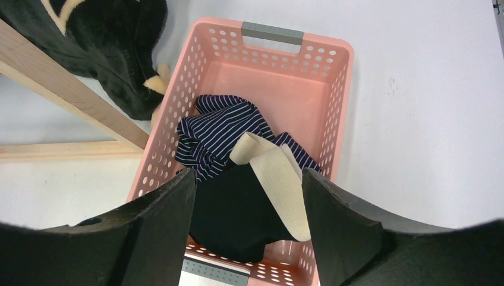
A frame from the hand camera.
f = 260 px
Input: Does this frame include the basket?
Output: Yes.
